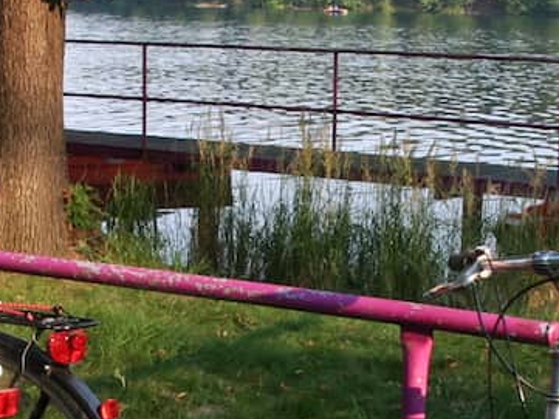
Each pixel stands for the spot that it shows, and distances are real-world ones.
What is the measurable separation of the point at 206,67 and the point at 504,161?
23148 mm

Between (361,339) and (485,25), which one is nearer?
(361,339)

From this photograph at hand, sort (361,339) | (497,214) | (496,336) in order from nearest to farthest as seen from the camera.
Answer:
(496,336)
(361,339)
(497,214)

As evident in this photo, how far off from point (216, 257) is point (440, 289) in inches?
297

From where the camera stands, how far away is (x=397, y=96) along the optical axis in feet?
87.8

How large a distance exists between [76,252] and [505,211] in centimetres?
286

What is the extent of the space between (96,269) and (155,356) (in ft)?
10.4

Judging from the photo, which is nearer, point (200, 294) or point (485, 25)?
point (200, 294)

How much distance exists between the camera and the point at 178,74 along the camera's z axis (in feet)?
114

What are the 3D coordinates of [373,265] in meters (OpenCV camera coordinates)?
(0.56, 0.33, 9.14)

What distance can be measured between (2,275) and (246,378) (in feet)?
6.27

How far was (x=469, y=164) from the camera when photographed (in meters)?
12.2

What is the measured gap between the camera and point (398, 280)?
351 inches

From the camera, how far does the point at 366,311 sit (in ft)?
9.43

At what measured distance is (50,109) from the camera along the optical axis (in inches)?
394

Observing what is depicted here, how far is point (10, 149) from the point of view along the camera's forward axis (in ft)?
32.4

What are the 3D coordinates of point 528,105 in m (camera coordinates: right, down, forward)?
(3.87, -1.61, 23.85)

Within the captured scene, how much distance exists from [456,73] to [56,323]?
2796 cm

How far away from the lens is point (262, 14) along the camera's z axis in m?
71.2

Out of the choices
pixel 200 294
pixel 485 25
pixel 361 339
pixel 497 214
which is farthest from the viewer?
pixel 485 25

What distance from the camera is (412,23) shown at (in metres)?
62.1

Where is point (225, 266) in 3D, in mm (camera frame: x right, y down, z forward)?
(-350, 370, 9956)
